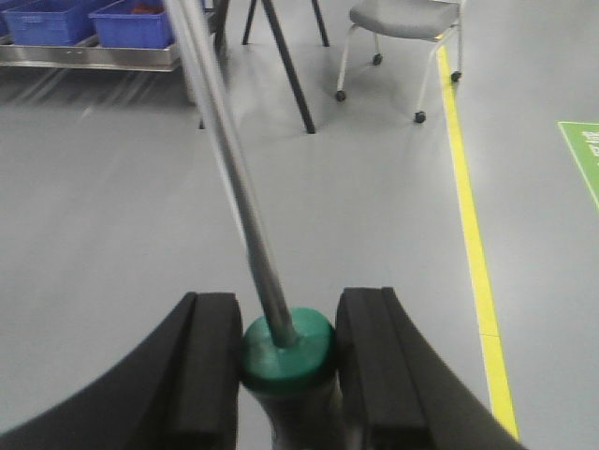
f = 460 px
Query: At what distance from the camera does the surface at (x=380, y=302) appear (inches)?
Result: 4.3 in, roughly.
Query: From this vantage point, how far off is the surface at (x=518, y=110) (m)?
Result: About 2.308 m from the camera.
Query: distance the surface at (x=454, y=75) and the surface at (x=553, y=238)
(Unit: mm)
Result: roughly 1208 mm
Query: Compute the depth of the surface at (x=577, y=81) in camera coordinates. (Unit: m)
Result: 2.515 m or so.
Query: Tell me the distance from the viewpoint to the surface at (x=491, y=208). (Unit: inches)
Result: 70.0 in or so.
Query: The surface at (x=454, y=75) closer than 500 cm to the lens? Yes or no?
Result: yes
